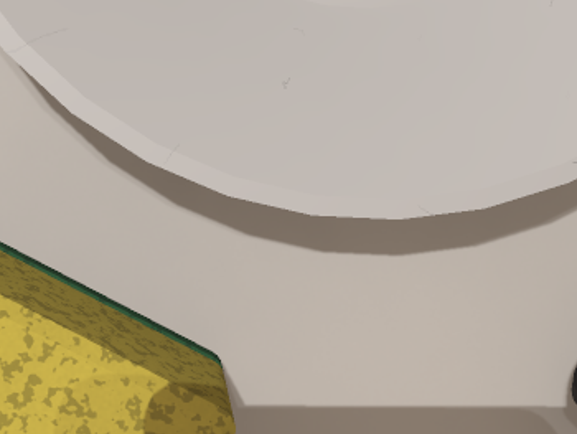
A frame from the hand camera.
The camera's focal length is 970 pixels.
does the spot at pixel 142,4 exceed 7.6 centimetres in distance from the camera Yes.
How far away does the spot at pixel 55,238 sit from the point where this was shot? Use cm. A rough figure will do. 16
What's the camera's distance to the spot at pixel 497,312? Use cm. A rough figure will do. 17
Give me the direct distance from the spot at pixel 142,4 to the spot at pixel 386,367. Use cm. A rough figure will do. 7
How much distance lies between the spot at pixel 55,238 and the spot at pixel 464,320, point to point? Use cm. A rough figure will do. 7
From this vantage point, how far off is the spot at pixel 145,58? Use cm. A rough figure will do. 15
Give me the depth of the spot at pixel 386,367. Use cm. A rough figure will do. 17
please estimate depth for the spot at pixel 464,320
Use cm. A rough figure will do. 17
